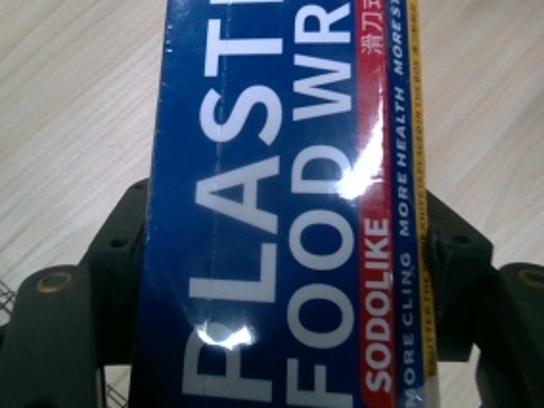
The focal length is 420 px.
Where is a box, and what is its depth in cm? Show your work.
Pixel: (276, 186)
Edge pixels: (150, 178), (424, 178)
Apparent size = 424 - 150 = 274 px
Actual size ≈ 4.9 cm
Depth = focal length × actual size / apparent size = 420 × 4.9 / 274 = 7.5 cm
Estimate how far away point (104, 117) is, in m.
0.256
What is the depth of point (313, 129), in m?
0.075
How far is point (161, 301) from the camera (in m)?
0.072
